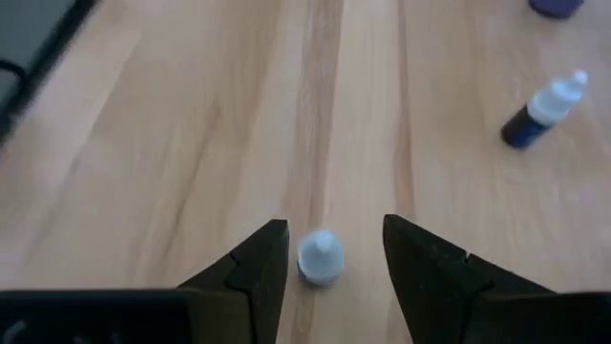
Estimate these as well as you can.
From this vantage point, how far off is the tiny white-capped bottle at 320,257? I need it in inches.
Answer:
4.4 in
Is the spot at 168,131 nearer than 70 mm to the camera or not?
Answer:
no
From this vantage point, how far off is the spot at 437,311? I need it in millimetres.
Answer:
71 mm
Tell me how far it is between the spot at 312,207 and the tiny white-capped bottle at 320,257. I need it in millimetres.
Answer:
47 mm
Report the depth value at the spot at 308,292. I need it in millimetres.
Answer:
139 mm
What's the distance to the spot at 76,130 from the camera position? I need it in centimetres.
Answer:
17.4 cm
